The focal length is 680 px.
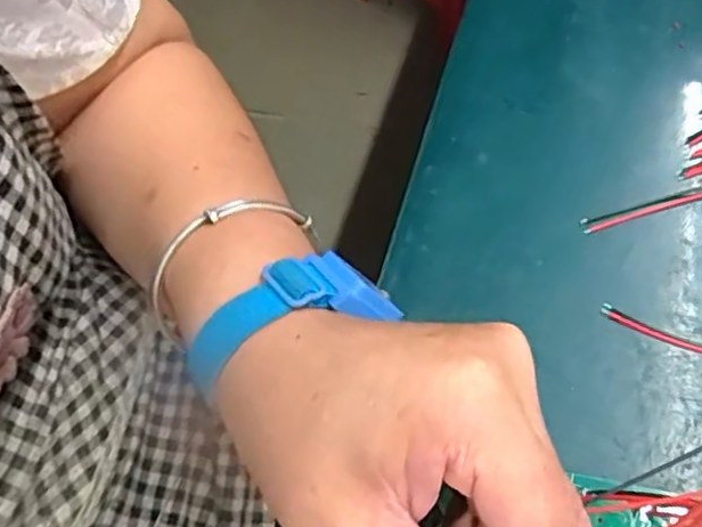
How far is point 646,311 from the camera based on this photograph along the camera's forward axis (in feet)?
0.862

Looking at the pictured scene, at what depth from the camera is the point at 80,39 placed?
0.290 m

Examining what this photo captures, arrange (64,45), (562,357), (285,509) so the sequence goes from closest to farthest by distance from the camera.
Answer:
(285,509), (562,357), (64,45)

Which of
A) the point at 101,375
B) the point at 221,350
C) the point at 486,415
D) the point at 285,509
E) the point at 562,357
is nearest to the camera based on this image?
the point at 486,415

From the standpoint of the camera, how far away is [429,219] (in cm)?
29.8

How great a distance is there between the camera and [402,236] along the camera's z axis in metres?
0.295

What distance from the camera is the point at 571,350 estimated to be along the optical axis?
259mm

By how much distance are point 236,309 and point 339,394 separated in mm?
58

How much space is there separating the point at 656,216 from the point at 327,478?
0.193 meters

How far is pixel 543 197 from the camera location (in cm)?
30.1

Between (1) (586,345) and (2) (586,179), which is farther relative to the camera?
(2) (586,179)

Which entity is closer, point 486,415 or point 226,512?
point 486,415

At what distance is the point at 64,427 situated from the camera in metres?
0.310

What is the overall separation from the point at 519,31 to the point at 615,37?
0.172 feet

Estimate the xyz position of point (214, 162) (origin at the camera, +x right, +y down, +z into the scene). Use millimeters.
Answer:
(-51, -41, 289)

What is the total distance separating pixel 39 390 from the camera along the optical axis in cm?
31.3

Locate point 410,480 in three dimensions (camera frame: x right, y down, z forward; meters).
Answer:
(0.017, 0.054, 0.176)

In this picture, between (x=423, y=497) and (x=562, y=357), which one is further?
(x=562, y=357)

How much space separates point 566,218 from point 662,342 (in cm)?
6.9

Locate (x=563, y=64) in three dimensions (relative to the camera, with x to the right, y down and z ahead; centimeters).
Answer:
(11.2, -10.4, 33.7)

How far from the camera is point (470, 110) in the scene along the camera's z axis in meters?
0.329

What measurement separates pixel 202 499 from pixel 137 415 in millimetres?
48

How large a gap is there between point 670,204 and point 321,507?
0.206m
